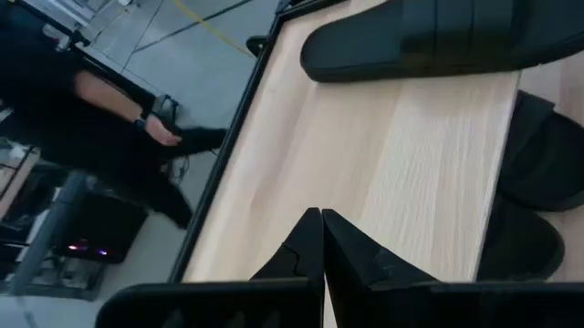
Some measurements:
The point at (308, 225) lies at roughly 0.09 m from the camera.
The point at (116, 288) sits 2.34 m from the camera.
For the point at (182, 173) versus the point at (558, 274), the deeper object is the point at (182, 173).
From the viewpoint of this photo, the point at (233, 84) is 2.61 m away.
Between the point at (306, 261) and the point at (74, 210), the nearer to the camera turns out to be the point at (306, 261).
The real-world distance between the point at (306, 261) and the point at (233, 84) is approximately 2.71 m.
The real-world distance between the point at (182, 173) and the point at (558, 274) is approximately 2.59 m.
